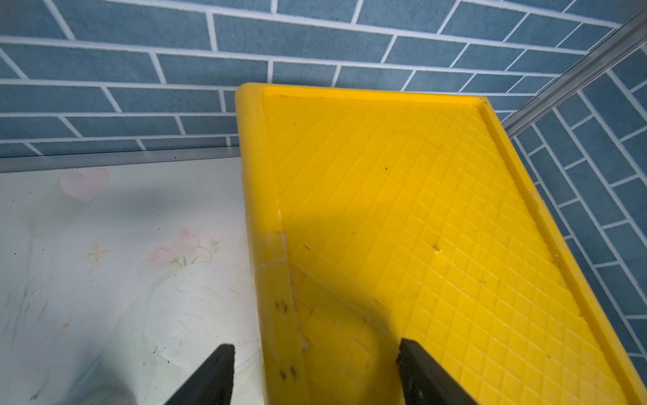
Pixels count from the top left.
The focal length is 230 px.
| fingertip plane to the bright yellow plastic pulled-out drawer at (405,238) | 3.8 centimeters |
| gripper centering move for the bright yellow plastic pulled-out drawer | right by 4.6 centimeters and up by 2.5 centimeters |
